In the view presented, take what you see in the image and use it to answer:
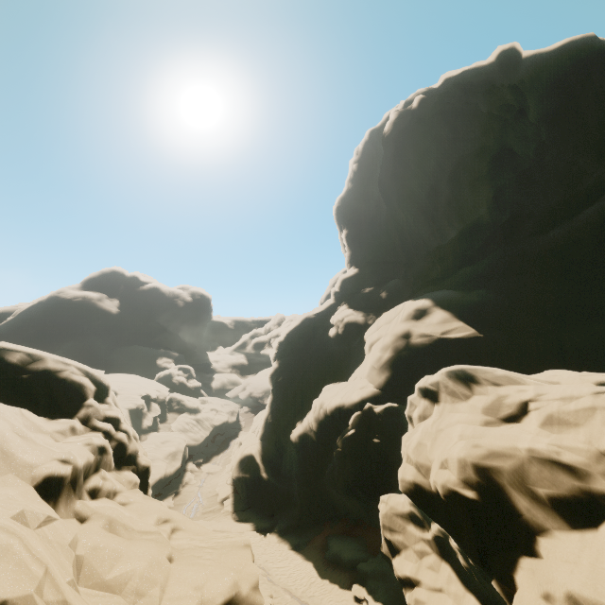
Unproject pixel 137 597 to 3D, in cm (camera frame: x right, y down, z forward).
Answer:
(-276, 495, 507)

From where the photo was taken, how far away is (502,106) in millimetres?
30016

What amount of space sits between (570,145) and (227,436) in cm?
5736

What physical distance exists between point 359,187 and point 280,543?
122 feet

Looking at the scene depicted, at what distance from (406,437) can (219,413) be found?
152 feet

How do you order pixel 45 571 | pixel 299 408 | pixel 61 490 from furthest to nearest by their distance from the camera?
pixel 299 408
pixel 61 490
pixel 45 571

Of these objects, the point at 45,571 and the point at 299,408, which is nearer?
the point at 45,571

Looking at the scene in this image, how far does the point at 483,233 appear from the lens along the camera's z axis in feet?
100

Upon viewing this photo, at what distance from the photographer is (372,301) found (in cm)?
3141

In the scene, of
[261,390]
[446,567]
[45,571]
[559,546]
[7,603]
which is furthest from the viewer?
[261,390]

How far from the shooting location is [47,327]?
6278 centimetres

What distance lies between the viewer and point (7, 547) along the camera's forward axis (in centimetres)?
332

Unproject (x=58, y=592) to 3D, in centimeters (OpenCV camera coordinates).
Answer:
(-294, 348, 364)

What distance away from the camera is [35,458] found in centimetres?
585

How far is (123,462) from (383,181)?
33.9 meters

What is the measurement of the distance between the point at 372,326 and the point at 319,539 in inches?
674

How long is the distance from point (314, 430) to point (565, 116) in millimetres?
38311

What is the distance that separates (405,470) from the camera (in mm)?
10133

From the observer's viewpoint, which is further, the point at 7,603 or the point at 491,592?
the point at 491,592

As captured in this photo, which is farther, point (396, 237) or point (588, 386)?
point (396, 237)

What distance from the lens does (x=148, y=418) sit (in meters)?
40.1

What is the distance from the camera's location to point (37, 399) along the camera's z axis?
8.14 meters

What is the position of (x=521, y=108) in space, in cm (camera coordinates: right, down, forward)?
(2133, -1893, 2948)
